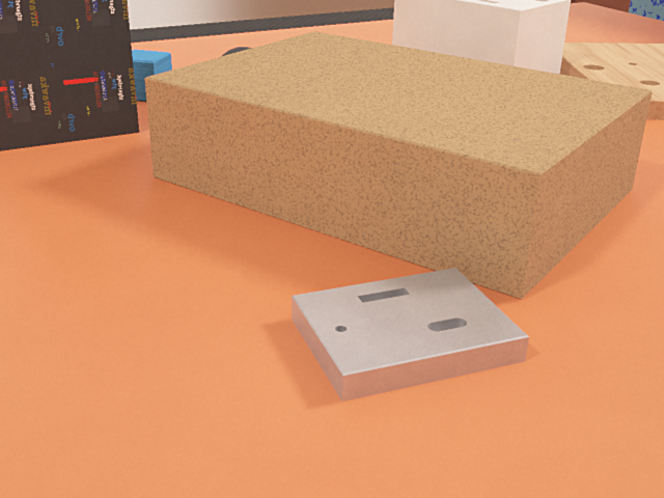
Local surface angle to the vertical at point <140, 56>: 88°
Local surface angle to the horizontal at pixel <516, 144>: 0°
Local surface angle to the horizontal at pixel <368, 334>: 0°
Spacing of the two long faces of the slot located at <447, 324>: 0.6 centimetres
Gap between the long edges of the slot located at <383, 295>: 0.5 centimetres
